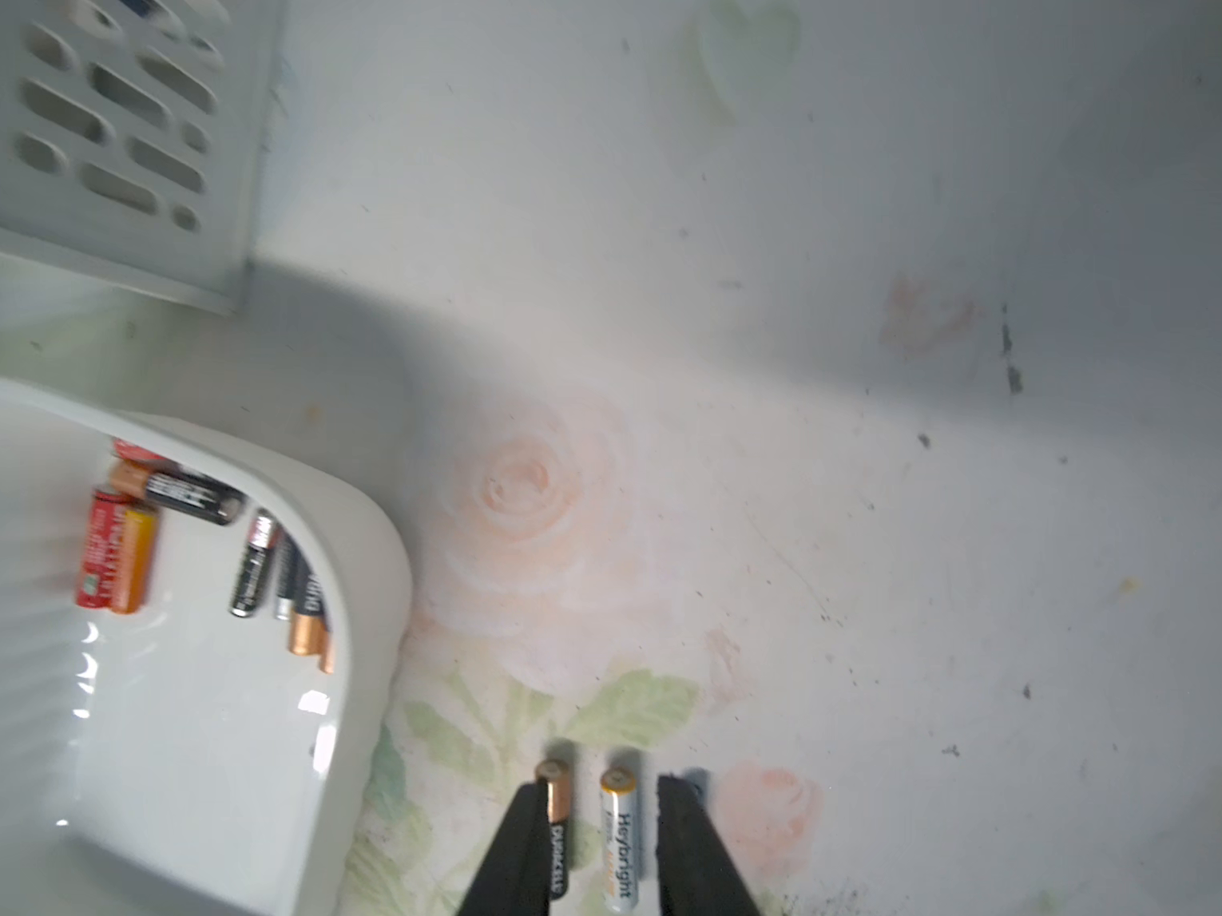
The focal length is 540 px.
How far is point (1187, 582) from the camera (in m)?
0.18
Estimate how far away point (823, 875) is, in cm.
20.9
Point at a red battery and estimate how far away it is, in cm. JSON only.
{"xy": [105, 520], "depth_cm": 21.9}
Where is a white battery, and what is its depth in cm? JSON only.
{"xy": [616, 786], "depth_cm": 20.6}
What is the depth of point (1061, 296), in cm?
17.8
